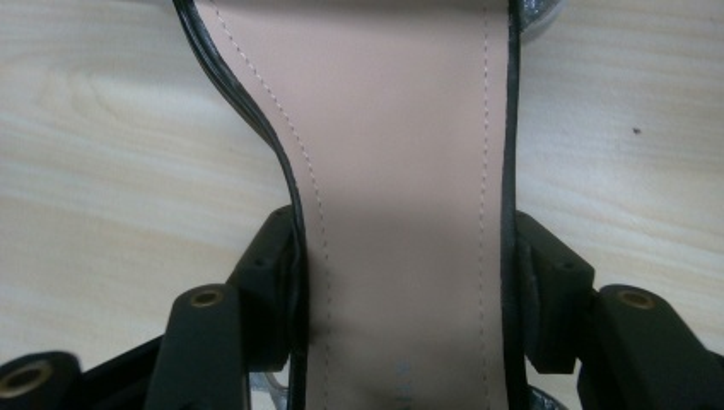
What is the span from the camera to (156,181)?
0.603ft

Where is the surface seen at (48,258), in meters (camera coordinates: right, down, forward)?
(-0.166, 0.029, 0.196)

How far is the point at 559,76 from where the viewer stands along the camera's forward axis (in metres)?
0.150

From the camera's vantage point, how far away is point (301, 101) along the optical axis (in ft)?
0.254

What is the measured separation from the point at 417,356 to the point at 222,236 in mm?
126

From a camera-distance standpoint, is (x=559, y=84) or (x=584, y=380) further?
(x=559, y=84)

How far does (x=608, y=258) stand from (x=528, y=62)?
0.086m

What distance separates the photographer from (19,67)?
200 mm

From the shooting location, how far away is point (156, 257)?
0.603 feet

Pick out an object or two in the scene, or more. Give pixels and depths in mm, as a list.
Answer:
- counter (105,171): 189 mm

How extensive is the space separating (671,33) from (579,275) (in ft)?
0.438

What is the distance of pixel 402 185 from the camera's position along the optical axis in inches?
3.07

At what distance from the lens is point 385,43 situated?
0.249ft

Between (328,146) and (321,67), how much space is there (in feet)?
0.053

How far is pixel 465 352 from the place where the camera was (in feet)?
0.259

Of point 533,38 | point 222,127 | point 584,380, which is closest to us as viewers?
point 584,380

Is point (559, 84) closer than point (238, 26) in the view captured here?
No

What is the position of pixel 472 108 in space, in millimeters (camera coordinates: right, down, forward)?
(23, -20, 77)
